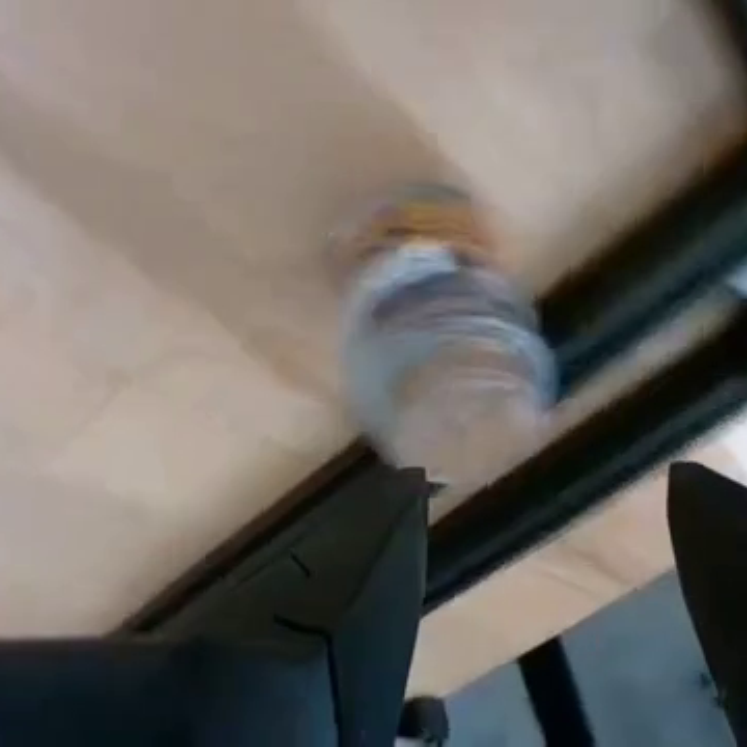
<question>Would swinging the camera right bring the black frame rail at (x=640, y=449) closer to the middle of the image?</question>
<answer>yes</answer>
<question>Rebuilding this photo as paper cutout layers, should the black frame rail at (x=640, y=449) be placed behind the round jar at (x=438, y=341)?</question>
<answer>yes</answer>
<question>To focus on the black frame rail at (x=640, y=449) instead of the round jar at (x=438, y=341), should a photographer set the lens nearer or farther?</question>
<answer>farther</answer>
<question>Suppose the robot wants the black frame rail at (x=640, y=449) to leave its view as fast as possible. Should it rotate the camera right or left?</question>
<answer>left</answer>
